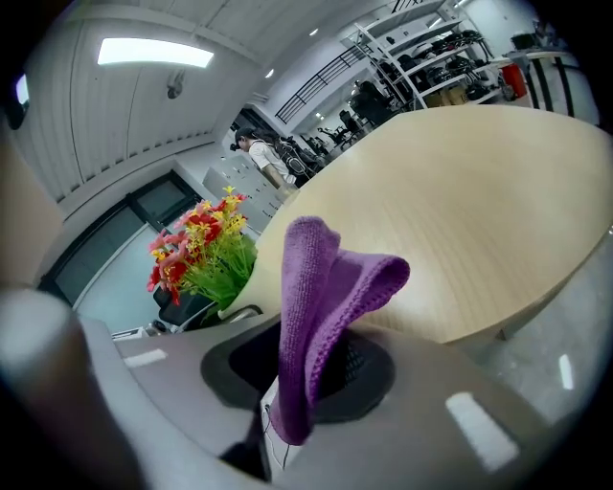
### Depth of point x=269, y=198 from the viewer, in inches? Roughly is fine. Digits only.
101

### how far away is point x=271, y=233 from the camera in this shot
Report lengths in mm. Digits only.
687

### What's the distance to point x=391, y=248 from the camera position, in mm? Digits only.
160

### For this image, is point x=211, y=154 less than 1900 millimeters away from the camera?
No

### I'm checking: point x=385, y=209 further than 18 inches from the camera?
No

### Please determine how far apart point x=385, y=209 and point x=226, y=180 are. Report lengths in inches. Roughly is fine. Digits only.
95

